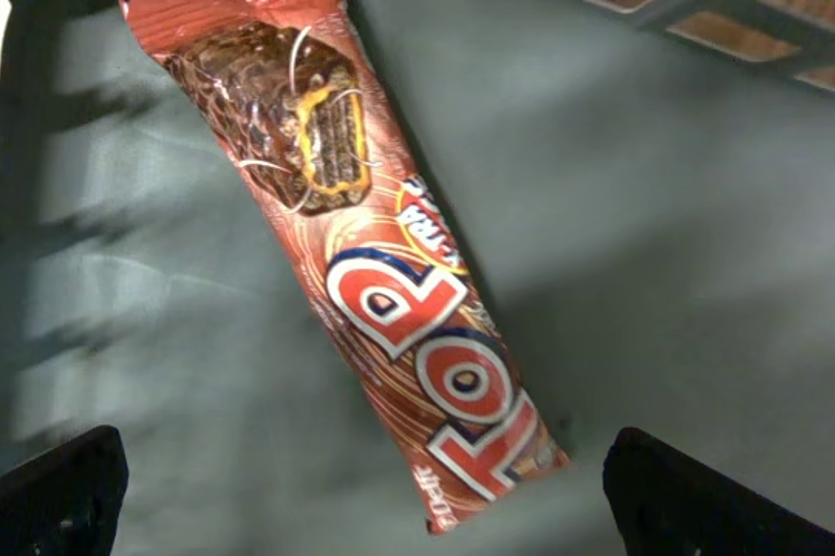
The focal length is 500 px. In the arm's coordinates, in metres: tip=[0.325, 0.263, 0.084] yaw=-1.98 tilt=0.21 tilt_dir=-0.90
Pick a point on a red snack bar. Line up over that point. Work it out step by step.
Red snack bar: pixel (262, 59)
Going straight down, the gripper lands at: (343, 347)
Offset right in the image ≈ -0.020 m
Offset up in the image ≈ 0.075 m
Image right, in the arm's axes = (cos(yaw), sin(yaw)) = (cos(-1.98), sin(-1.98)) = (-0.398, -0.917)
Image up, in the arm's axes = (-sin(yaw), cos(yaw)) = (0.917, -0.398)
Move = offset right × image right + offset up × image up = -0.020 × (-0.398, -0.917) + 0.075 × (0.917, -0.398) = (0.077, -0.012) m
New position = tip + move = (0.325, 0.263) + (0.077, -0.012) = (0.402, 0.251) m
Length of the move = √(0.077² + (-0.012)²) = 0.078 m
Already lined up (within 0.02 m)? 0.078 ≥ 0.02, so no
